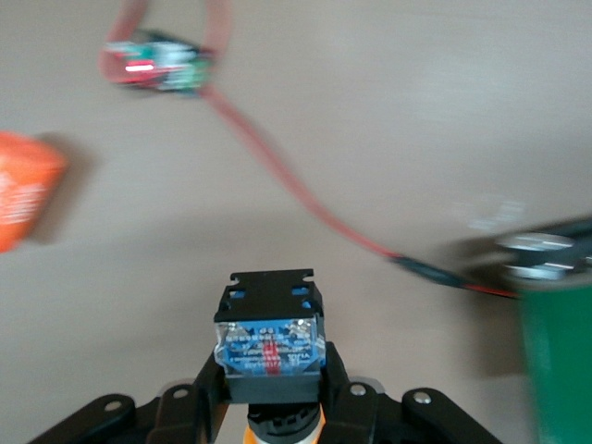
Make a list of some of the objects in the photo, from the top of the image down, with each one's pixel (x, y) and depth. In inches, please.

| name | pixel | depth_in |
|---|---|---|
| red wire | [217, 30] | 10.0 |
| red wire | [112, 67] | 10.4 |
| red wire | [241, 127] | 10.4 |
| orange packet | [30, 168] | 9.8 |
| red wire | [509, 294] | 10.7 |
| green battery | [555, 302] | 8.1 |

